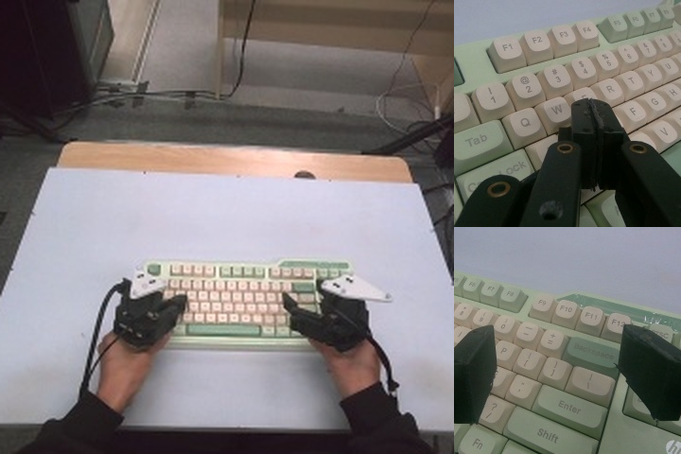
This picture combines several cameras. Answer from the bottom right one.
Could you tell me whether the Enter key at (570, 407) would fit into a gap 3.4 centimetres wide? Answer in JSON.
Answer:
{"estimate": true}
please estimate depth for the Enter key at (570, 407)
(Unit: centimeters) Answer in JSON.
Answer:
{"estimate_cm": 11.6}
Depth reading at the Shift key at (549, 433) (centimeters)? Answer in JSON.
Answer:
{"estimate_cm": 10.9}
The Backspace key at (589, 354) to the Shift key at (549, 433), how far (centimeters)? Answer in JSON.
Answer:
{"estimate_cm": 5.3}
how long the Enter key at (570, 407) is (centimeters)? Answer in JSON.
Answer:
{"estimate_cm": 4.0}
